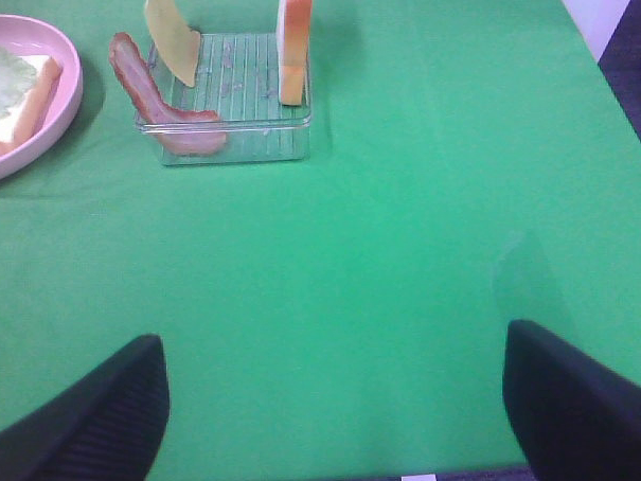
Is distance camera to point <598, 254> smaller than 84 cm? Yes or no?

yes

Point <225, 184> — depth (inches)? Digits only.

16.8

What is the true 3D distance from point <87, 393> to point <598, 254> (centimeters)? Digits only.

38.2

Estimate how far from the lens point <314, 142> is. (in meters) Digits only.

0.451

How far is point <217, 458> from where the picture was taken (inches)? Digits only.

12.4

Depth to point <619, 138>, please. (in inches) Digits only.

17.7

